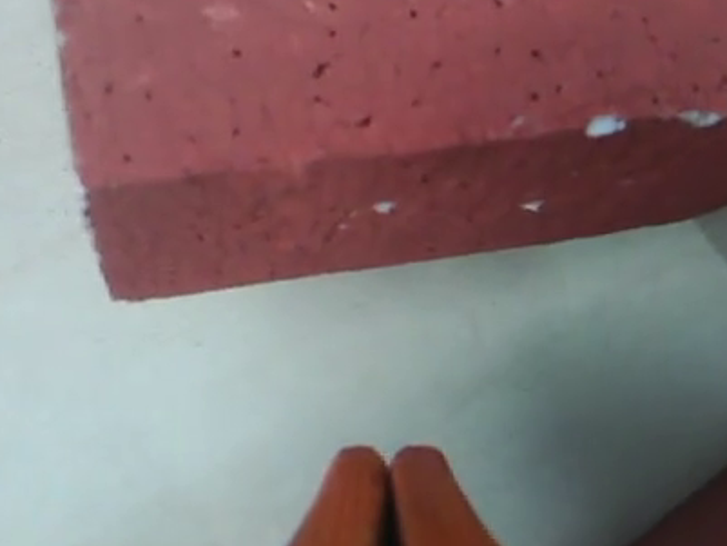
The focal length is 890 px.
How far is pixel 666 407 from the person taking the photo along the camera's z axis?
0.688 ft

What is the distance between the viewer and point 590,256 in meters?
0.222

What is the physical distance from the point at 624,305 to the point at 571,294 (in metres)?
0.013

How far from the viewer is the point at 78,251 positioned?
20.0 centimetres

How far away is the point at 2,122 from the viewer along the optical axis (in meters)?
0.210

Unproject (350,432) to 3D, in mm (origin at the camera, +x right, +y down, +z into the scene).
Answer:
(-3, 35, 195)

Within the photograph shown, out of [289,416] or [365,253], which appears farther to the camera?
[289,416]

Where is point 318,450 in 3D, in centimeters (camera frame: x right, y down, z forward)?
(-1.0, 3.8, 19.2)

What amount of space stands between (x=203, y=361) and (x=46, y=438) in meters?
0.035

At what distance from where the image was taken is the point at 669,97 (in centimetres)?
13.0

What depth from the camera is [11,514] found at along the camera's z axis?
0.178m

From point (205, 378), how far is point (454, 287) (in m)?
0.062

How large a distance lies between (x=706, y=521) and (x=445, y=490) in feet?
0.317

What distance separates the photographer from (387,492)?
0.332 feet

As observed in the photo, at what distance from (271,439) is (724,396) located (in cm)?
10.9

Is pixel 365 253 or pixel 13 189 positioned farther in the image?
pixel 13 189

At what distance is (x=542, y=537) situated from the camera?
0.193 meters

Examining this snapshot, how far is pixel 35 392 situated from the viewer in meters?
0.187

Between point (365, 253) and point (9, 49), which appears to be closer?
point (365, 253)

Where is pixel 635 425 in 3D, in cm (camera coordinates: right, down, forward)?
(6.3, 3.5, 20.7)
